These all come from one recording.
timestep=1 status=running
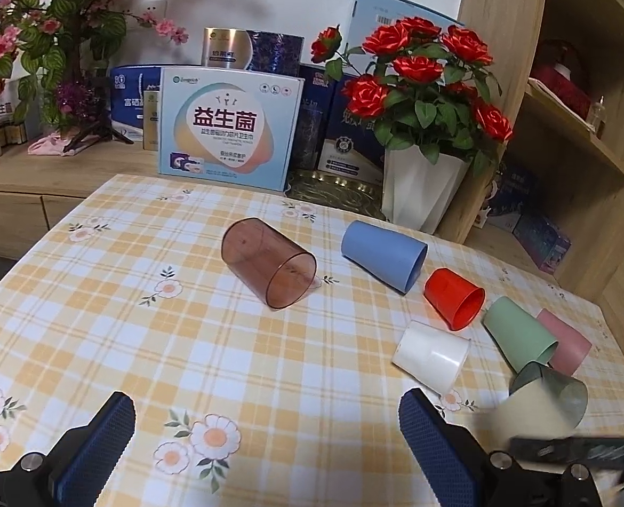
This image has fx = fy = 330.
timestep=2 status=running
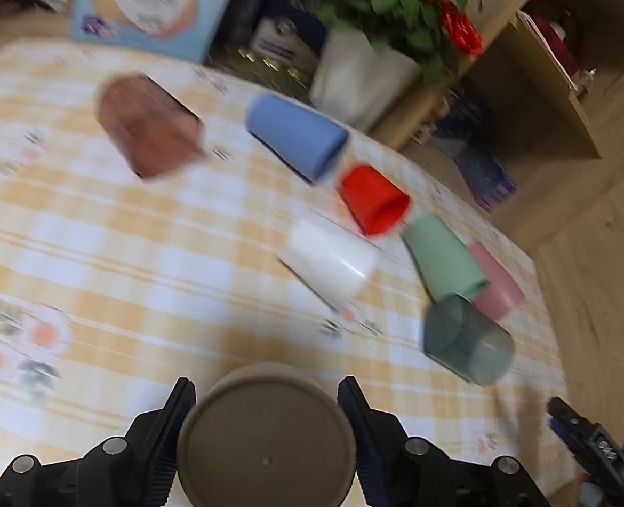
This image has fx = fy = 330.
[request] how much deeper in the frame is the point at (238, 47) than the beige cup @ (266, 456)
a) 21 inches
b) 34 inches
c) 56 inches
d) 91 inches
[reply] a
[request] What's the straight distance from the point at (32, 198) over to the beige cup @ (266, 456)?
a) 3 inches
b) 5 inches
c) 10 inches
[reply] c
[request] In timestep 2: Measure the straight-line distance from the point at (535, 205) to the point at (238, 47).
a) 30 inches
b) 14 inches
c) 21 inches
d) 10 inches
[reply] a
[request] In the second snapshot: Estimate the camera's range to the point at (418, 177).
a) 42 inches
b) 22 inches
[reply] b
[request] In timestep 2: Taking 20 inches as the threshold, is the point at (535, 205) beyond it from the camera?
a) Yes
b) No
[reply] a
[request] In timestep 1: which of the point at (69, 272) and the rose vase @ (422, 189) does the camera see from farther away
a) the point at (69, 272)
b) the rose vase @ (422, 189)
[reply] b
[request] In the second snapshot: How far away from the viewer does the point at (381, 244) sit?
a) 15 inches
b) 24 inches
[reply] a
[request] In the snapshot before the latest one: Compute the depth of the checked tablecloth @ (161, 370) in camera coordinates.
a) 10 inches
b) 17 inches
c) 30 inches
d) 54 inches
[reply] a
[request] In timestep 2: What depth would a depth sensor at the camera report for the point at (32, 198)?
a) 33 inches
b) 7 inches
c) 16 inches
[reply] b
